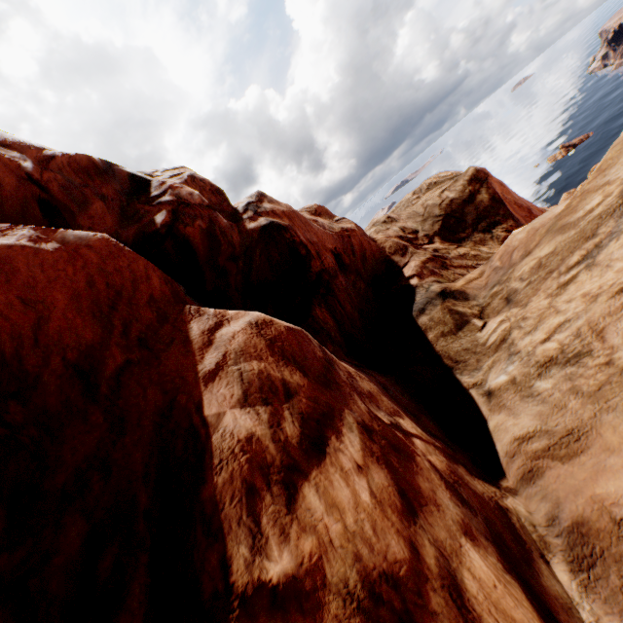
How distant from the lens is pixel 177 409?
3748mm

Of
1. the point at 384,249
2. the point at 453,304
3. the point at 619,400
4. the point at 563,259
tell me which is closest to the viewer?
the point at 619,400

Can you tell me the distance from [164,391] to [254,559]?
2.25 m

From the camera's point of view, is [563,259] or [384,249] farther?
[384,249]

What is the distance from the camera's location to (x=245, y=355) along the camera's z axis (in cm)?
446

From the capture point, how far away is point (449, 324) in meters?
8.79

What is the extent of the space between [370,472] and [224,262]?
6.73m

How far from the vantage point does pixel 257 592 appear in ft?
7.79

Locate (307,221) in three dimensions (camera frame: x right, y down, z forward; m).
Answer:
(-0.16, -3.36, 11.64)

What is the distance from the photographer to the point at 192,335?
4.79 metres

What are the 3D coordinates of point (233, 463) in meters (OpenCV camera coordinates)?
(-0.78, 1.52, 3.10)

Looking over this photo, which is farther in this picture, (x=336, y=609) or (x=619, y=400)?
(x=619, y=400)

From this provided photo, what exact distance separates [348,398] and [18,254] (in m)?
4.67

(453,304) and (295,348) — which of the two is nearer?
(295,348)

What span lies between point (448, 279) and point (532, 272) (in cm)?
443

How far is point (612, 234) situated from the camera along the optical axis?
5543 mm

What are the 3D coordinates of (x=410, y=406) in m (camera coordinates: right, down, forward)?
(2.19, 2.10, 6.89)

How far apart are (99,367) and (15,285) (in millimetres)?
1282

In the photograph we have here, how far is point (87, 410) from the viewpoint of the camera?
3623 mm

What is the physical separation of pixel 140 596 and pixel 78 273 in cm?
371

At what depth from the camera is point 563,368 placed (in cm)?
516

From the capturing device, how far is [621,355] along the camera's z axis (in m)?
4.45

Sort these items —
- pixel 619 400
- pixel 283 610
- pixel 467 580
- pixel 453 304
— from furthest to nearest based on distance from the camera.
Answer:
1. pixel 453 304
2. pixel 619 400
3. pixel 467 580
4. pixel 283 610
